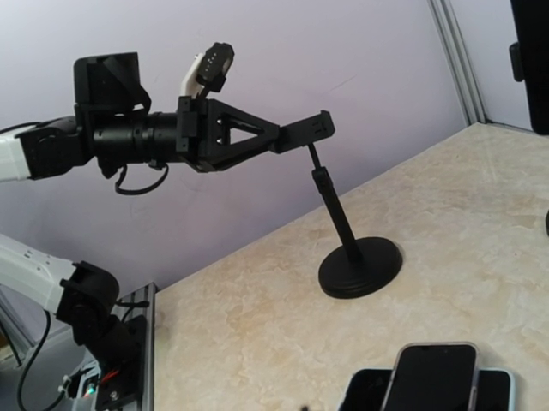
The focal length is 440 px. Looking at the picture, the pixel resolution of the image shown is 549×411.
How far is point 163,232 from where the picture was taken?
31.14 inches

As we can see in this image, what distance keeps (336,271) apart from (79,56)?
53.3 centimetres

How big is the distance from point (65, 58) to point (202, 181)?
12.50 inches

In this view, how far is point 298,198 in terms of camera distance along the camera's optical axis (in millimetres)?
832

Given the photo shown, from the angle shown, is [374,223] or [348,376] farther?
[374,223]

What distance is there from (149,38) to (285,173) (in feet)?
1.11

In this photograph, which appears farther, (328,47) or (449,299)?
(328,47)

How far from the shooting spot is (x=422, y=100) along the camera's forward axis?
32.90 inches

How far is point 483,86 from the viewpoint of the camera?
80.3 cm

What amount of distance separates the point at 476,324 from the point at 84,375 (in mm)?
557

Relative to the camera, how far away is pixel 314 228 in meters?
0.73

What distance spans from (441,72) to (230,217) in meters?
0.51

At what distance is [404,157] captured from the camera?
33.90 inches

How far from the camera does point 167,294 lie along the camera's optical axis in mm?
745

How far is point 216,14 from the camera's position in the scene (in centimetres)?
70.2

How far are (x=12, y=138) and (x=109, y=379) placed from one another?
1.128ft

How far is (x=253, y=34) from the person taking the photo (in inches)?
28.60

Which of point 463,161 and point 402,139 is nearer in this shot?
point 463,161

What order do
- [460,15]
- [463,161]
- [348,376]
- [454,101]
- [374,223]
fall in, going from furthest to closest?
[454,101], [460,15], [463,161], [374,223], [348,376]

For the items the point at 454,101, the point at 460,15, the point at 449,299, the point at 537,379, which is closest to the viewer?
the point at 537,379

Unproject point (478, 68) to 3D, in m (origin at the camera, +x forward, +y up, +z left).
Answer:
(0.793, 0.270, -0.410)

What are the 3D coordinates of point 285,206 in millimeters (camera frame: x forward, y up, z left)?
(831, -2, -29)

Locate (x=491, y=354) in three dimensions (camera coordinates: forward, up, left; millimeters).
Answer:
(360, -135, -200)
